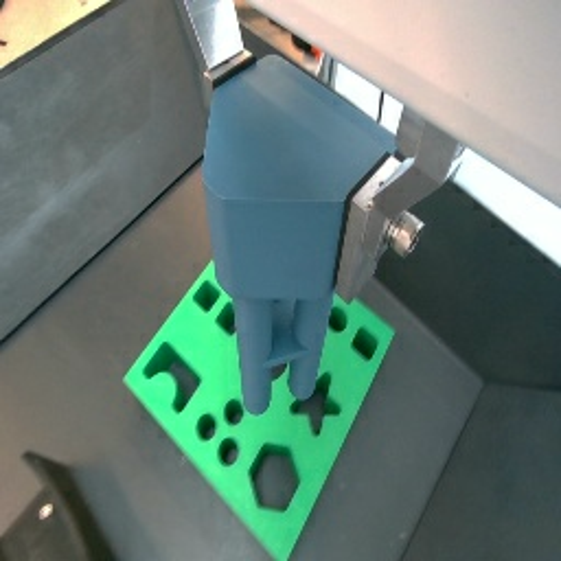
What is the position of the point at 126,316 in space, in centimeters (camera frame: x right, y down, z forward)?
(-20.7, 3.8, 47.6)

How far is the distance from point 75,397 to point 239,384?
0.22 meters

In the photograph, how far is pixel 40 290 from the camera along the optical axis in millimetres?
474

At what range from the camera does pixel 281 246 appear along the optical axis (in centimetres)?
12.3

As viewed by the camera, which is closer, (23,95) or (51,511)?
(51,511)

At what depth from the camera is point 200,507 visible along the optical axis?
38.7 centimetres

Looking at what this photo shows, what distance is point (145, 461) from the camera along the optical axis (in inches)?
15.95

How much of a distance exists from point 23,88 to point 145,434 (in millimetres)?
384

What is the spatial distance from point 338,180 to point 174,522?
37.7 centimetres

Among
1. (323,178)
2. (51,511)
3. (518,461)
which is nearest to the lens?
(323,178)

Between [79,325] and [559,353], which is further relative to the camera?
[79,325]

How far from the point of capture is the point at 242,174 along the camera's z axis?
0.11 meters

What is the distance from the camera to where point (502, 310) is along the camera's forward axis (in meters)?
0.39

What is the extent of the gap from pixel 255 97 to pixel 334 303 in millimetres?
314

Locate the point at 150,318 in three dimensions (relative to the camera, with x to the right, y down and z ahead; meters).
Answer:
(-0.172, 0.040, 0.474)

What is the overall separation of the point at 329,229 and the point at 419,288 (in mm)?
383

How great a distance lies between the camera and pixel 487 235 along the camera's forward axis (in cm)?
37.2

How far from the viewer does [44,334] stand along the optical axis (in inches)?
18.31

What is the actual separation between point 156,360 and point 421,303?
35.0 cm

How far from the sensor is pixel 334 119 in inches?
5.10

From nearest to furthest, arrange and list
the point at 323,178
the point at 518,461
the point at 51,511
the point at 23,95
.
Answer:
the point at 323,178, the point at 518,461, the point at 51,511, the point at 23,95

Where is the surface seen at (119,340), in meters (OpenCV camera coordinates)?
(-0.210, 0.062, 0.462)

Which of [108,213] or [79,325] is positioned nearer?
[79,325]
